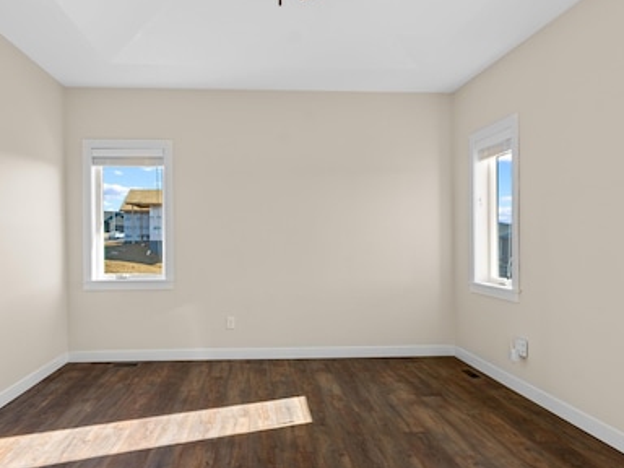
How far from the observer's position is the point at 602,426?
3015 mm

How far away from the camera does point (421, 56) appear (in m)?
4.24

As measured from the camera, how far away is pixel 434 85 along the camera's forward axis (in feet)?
16.1

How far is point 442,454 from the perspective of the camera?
276 centimetres

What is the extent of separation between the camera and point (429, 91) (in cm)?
512

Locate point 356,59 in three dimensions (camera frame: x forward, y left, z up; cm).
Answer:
(430, -36, 146)

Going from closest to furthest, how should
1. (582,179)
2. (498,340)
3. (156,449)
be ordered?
(156,449)
(582,179)
(498,340)

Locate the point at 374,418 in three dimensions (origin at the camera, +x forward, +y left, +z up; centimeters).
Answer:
(328, -40, -121)

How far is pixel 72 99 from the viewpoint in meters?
4.69

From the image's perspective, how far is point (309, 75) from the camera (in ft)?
15.0

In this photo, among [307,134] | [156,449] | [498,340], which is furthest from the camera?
[307,134]

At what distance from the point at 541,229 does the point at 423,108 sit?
1995mm

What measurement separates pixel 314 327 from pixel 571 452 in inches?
101

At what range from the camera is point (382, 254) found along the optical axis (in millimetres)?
5052

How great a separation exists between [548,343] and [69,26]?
156 inches

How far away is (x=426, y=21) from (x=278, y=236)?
2269 mm

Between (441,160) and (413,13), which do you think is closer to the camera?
(413,13)

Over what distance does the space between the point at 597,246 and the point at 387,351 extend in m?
2.37

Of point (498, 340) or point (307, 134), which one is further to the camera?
point (307, 134)

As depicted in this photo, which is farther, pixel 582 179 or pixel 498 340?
pixel 498 340

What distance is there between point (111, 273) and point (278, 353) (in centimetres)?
185

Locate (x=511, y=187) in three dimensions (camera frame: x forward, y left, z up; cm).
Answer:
(414, -157, 36)

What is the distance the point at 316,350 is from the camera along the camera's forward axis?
493cm
